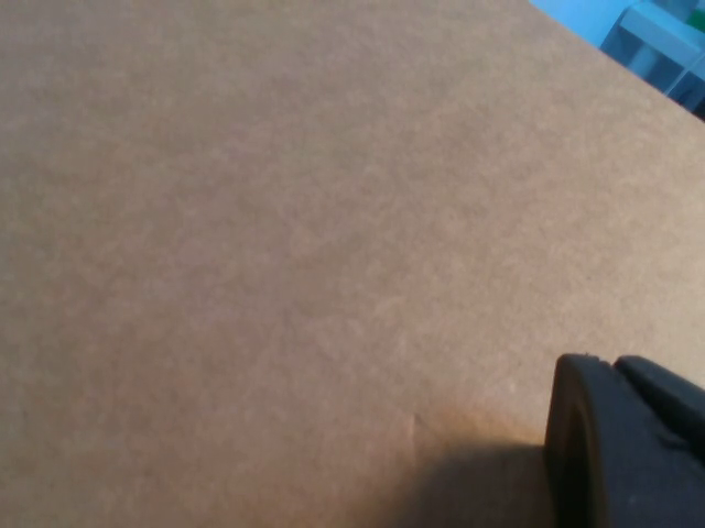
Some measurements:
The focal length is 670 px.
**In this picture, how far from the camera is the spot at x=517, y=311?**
About 18.9 centimeters.

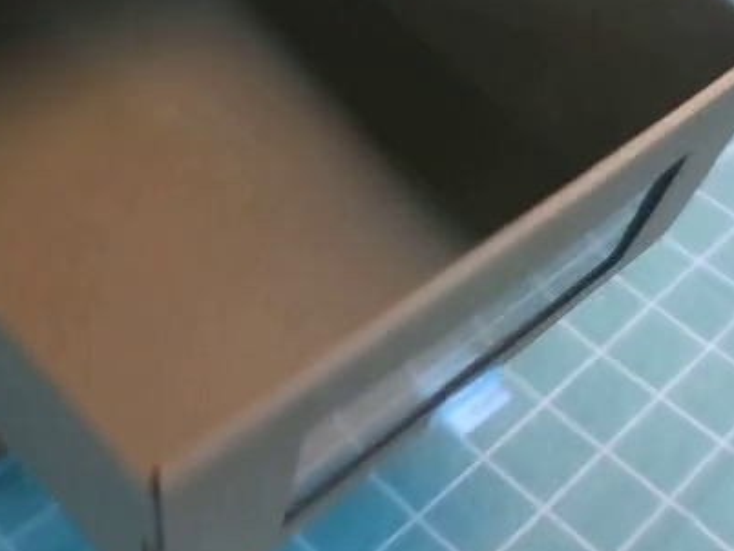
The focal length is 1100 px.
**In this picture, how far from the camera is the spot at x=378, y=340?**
About 26.6 centimeters.

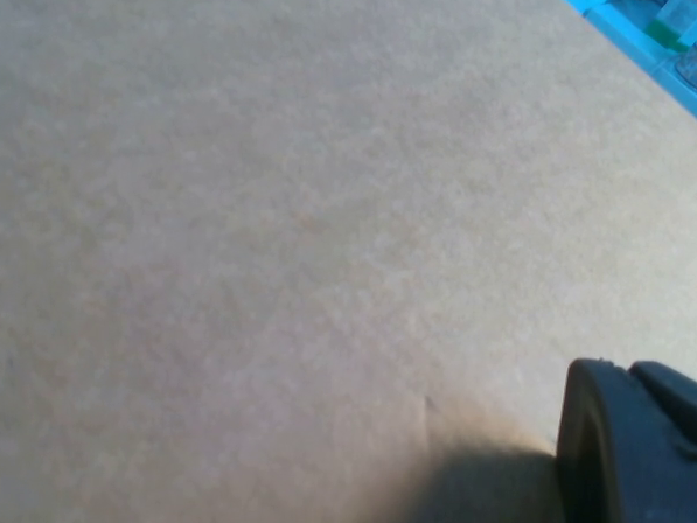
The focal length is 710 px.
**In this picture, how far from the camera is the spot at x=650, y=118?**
About 27.6 centimeters.

